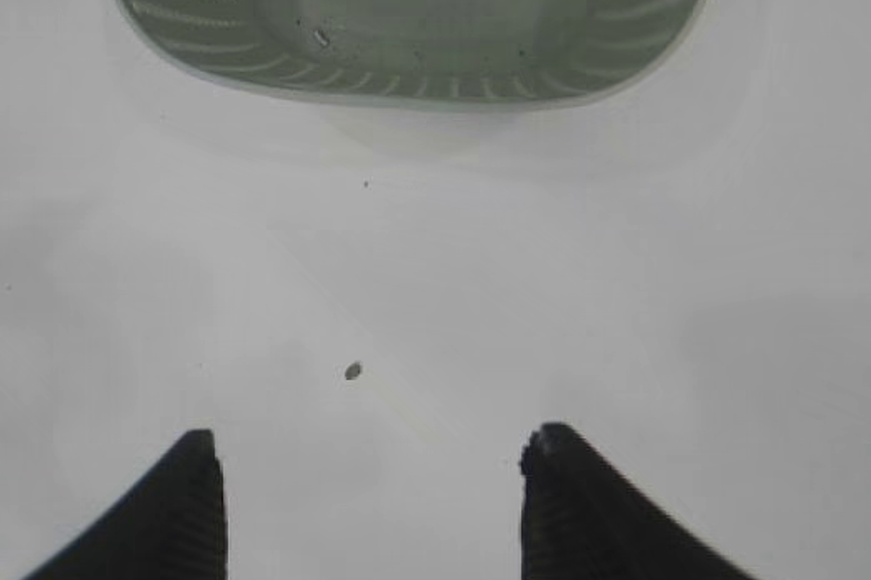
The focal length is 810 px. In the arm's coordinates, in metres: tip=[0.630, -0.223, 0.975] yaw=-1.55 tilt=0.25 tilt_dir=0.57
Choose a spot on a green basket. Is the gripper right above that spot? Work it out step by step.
Green basket: pixel (407, 10)
Spot straight below the gripper: (424, 242)
Offset right in the picture ~ -0.007 m
Offset up in the picture ~ 0.081 m
Picture right, in the arm's axes = (cos(yaw), sin(yaw)) = (cos(-1.55), sin(-1.55)) = (0.021, -1.000)
Picture up, in the arm's axes = (-sin(yaw), cos(yaw)) = (1.000, 0.021)
Move = offset right * picture right + offset up * picture up = -0.007 * (0.021, -1.000) + 0.081 * (1.000, 0.021) = (0.081, 0.009) m
New position = tip + move = (0.630, -0.223) + (0.081, 0.009) = (0.711, -0.214) m
Length of the move = sqrt(0.081**2 + 0.009**2) = 0.081 m
Lined up (within 0.02 m)? 0.081 >= 0.02, so no
